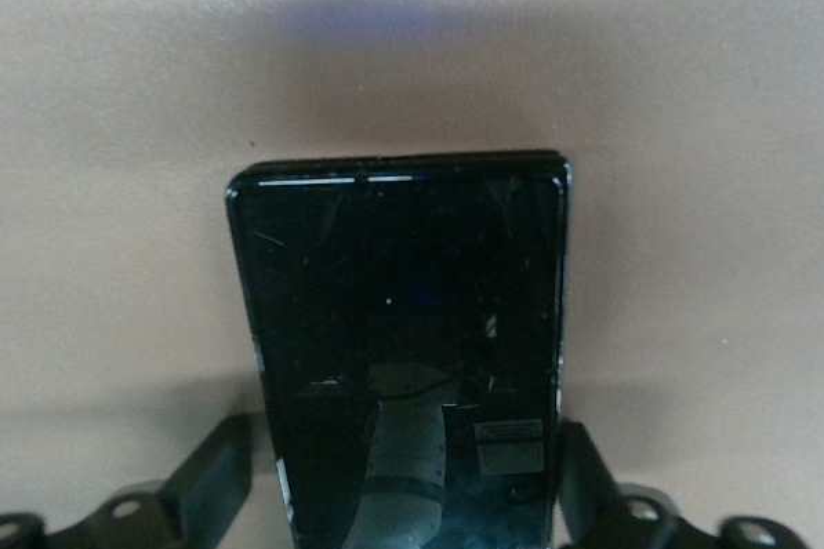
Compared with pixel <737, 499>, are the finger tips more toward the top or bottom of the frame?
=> top
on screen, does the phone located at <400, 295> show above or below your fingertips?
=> above
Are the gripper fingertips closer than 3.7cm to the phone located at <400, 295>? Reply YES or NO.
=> NO
